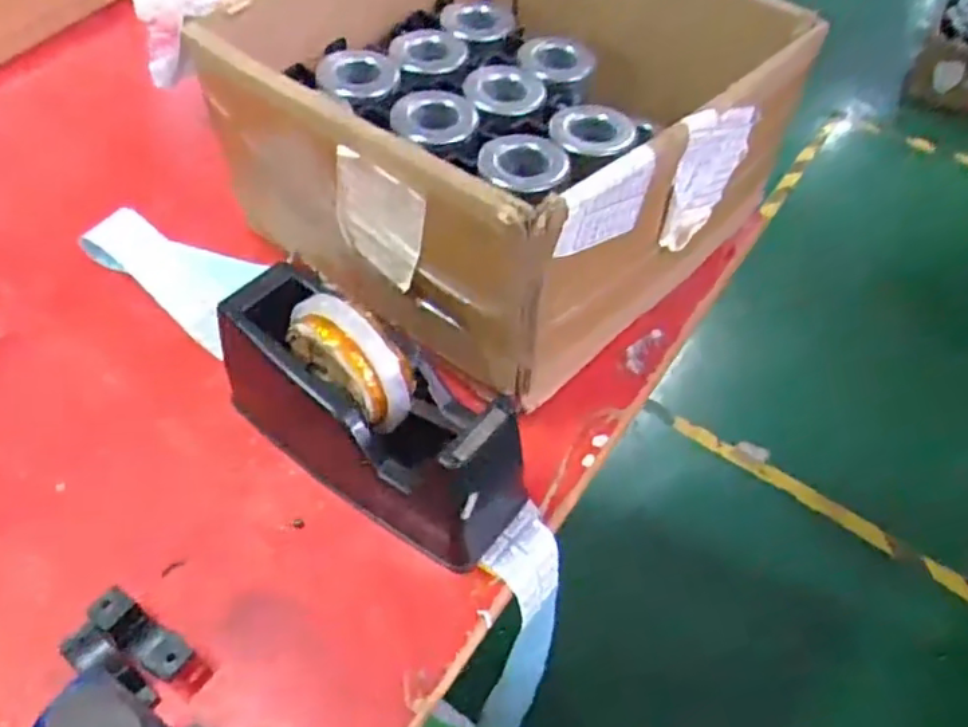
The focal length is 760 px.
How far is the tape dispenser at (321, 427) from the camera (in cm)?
45.3
